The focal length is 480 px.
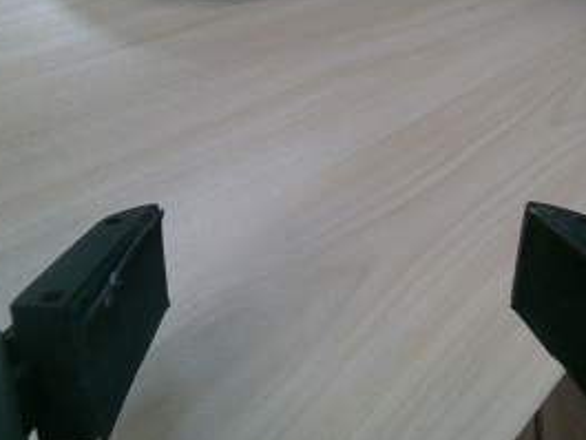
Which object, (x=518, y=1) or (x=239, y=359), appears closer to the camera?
(x=239, y=359)

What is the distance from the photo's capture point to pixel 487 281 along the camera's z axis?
0.18 m

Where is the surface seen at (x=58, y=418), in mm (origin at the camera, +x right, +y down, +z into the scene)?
(-33, 28, 68)

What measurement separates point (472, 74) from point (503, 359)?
0.14m

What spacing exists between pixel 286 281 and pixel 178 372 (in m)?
0.04

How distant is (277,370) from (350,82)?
0.412ft

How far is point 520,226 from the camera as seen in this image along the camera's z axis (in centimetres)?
19.5

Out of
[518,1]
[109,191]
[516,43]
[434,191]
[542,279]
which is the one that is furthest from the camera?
[518,1]

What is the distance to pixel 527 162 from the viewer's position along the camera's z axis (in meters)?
0.21

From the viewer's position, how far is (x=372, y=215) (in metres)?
0.18

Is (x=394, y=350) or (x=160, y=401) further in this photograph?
(x=394, y=350)

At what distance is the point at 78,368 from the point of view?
0.07 m

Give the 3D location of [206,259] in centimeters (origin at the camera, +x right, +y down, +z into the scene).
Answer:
(-2.7, 1.2, 15.1)

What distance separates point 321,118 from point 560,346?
0.13 m

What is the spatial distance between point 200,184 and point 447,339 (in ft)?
0.32

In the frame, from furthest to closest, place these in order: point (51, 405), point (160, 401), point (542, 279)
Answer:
point (160, 401)
point (542, 279)
point (51, 405)

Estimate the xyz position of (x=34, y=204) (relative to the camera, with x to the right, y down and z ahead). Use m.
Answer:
(-0.078, -0.005, 0.144)

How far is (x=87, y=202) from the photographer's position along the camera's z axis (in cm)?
14.9

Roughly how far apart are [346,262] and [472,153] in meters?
0.09

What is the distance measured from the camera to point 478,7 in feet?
0.87

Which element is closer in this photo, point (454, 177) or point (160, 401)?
point (160, 401)

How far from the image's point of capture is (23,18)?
0.17 metres

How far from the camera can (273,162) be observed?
17.6cm
